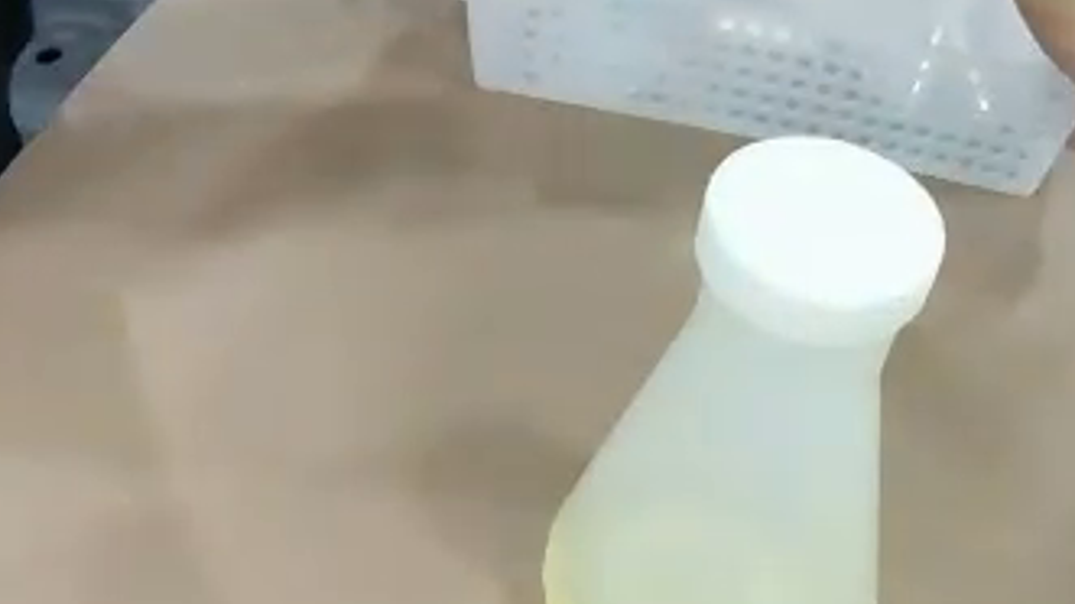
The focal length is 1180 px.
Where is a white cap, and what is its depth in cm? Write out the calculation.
Pixel: (820, 241)
Edge pixels: (705, 208), (936, 274)
Apparent span = √((936 - 705)² + (274 - 208)²) = 240 px
Actual span ≈ 4.9 cm
Depth = focal length · actual span / apparent span = 1180 · 4.9 / 240 = 24.1 cm
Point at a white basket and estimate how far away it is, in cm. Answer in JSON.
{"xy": [813, 56], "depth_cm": 48.6}
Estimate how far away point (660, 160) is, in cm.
51.1
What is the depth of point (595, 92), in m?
0.518
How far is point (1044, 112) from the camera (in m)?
0.490
